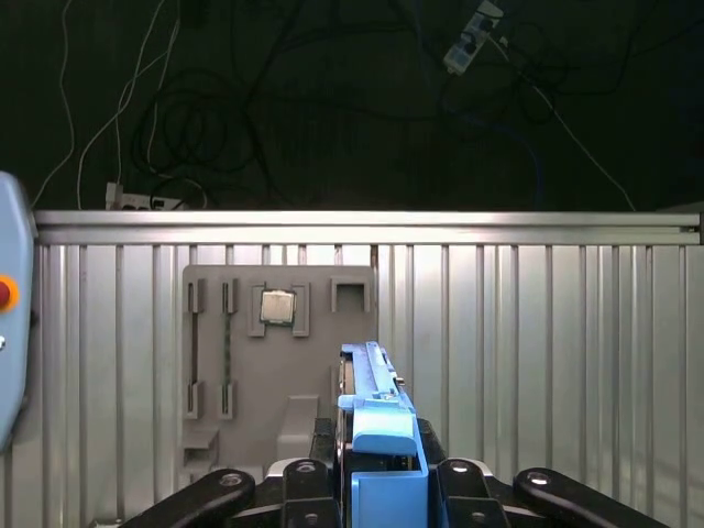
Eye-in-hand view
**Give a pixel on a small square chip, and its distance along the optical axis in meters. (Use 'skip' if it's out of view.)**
277,309, 0.457 m

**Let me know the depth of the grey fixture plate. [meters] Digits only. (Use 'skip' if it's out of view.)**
0.464

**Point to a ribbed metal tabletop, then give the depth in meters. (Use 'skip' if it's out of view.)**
550,364, 0.490 m

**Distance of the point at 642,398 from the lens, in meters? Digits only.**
0.494

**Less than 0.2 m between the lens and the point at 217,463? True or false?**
false

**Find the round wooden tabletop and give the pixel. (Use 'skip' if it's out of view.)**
skip

